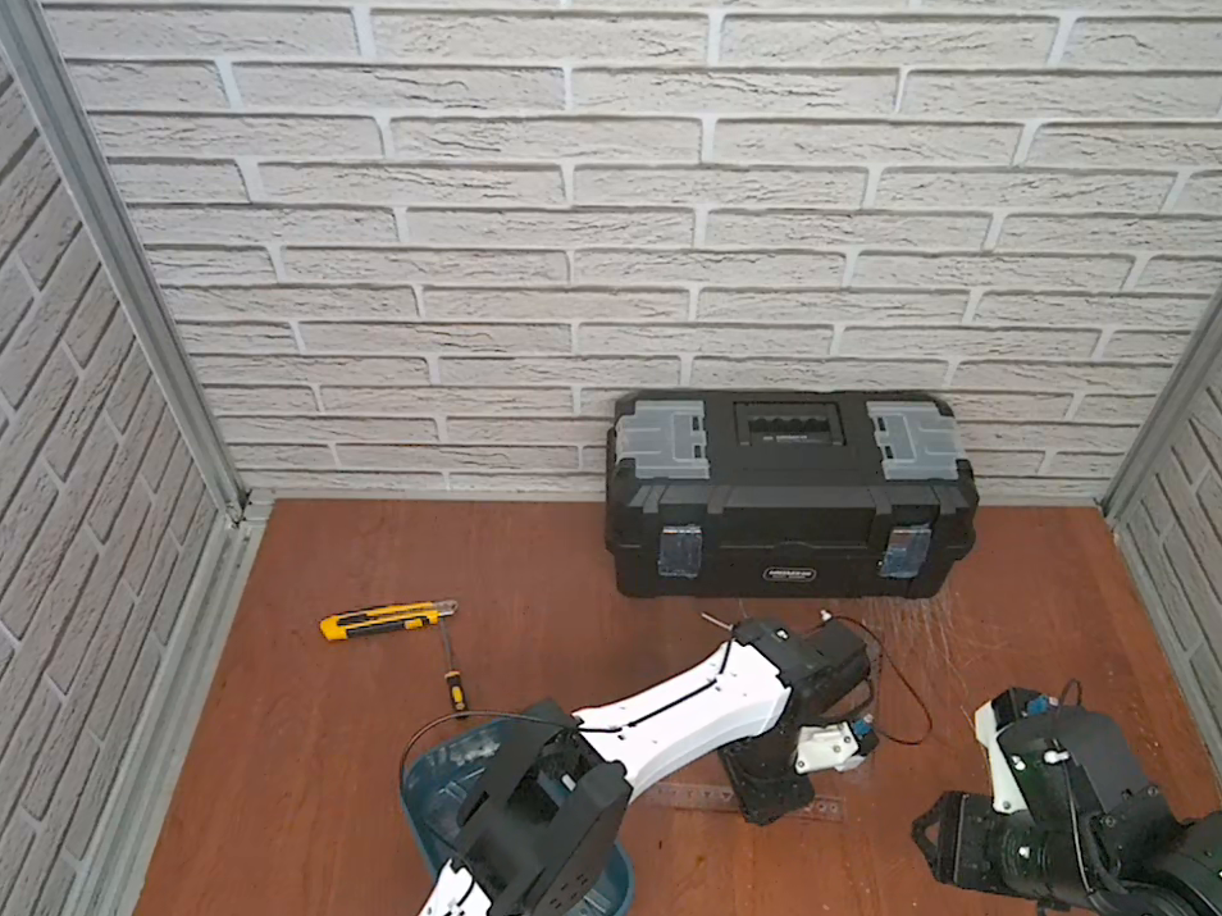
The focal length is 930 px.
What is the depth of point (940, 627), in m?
1.107
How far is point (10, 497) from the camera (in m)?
0.823
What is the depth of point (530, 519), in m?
1.223
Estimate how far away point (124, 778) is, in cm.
102.7
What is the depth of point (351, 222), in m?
0.974
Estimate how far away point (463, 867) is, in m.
0.632
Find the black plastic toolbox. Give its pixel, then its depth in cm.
(776, 492), 99.5 cm
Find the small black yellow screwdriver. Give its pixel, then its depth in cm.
(459, 696), 102.2 cm
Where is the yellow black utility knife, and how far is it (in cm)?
(393, 615), 110.7 cm
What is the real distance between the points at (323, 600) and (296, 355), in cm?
29.3
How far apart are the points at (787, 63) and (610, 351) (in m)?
0.359
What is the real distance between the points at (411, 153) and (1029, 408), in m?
0.780
